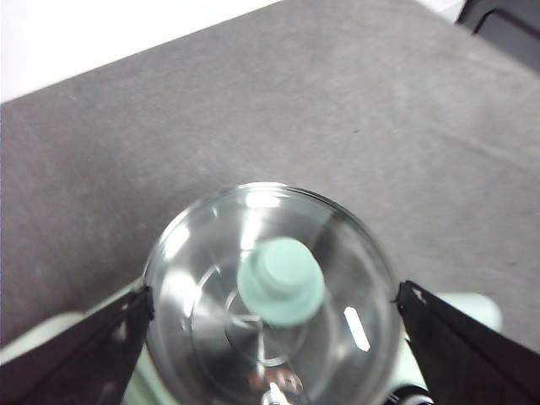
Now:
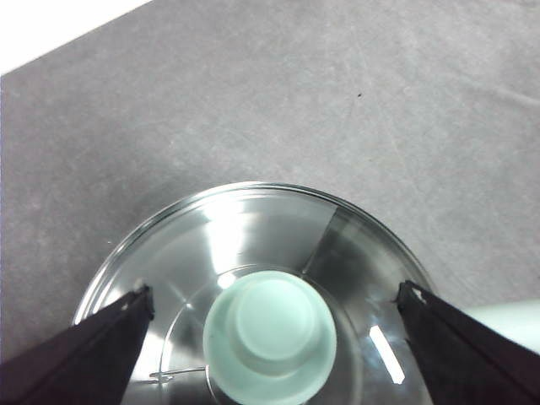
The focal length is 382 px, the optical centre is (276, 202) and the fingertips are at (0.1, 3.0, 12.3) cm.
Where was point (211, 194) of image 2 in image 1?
[242, 188]
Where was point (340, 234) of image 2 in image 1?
[334, 232]
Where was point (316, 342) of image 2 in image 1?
[312, 281]
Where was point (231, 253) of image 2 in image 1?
[251, 236]
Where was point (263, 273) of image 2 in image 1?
[281, 238]
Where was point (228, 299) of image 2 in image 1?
[256, 252]
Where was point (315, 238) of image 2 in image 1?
[315, 233]
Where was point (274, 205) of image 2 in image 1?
[287, 203]
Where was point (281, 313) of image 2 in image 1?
[292, 259]
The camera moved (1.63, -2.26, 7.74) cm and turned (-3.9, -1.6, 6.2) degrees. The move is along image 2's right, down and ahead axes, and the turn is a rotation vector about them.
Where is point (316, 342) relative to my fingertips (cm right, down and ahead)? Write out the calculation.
In image 1: (312, 281)
Lens distortion: small
Without the rotation = (312, 281) rotated by (3.9, 1.6, -6.2) degrees = (329, 250)
Parallax in y = 250 − 342 = -92 px
Pixels from centre = 250 − 202 = 48 px
Depth = (focal length × move down − pixels from centre × move ahead) / parallax = (382 × (-2.26) − 48 × 7.74) / (-92) = (-863.32 − 371.52) / (-92) = -1234.84 / (-92) = 13.4 cm
Right of the camera = (x − centre x) × depth / focal length = (316 − 276) × 13.4 / 382 = 1.4 cm
Down from the camera = (y − centre y) × depth / focal length = (342 − 202) × 13.4 / 382 = 4.9 cm
From the fingertips = (right, down, depth) − fingertips = (1.4, 4.9, 13.4) − (0.1, 3.0, 12.3) = (1.3, 1.9, 1.1) cm
Would closing now pinch that exact spot? no
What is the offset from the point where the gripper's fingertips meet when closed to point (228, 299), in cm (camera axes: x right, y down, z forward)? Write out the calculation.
In image 1: (256, 252)
Lens distortion: small
Without the rotation = (256, 252) rotated by (3.9, 1.6, -6.2) degrees = (271, 227)
Parallax in y = 227 − 299 = -72 px
Pixels from centre = 227 − 202 = 25 px
Depth = (focal length × move down − pixels from centre × move ahead) / parallax = (382 × (-2.26) − 25 × 7.74) / (-72) = (-863.32 − 193.5) / (-72) = -1056.82 / (-72) = 14.7 cm
Right of the camera = (x − centre x) × depth / focal length = (228 − 276) × 14.7 / 382 = -1.8 cm
Down from the camera = (y − centre y) × depth / focal length = (299 − 202) × 14.7 / 382 = 3.7 cm
From the fingertips = (right, down, depth) − fingertips = (-1.8, 3.7, 14.7) − (0.1, 3.0, 12.3) = (-1.9, 0.7, 2.4) cm
Would closing now pinch that exact spot? no
